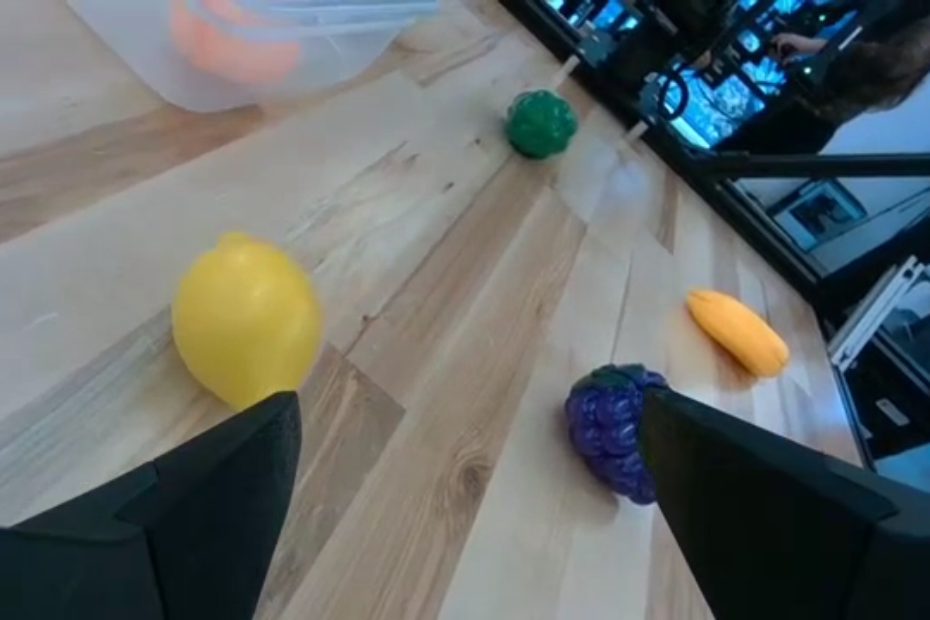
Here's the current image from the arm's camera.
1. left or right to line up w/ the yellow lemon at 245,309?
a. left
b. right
a
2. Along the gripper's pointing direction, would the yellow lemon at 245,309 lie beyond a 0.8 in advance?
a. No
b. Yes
b
